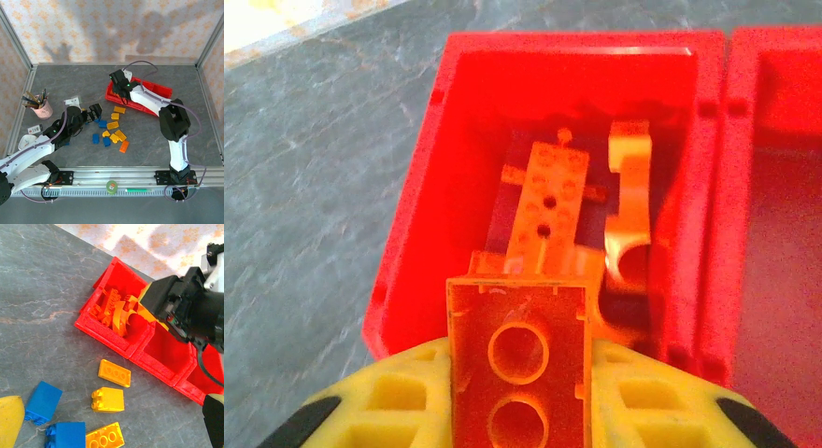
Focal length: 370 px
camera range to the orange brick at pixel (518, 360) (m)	0.086
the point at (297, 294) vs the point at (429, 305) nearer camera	point at (429, 305)
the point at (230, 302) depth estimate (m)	0.265
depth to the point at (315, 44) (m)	0.315
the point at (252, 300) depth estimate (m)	0.260
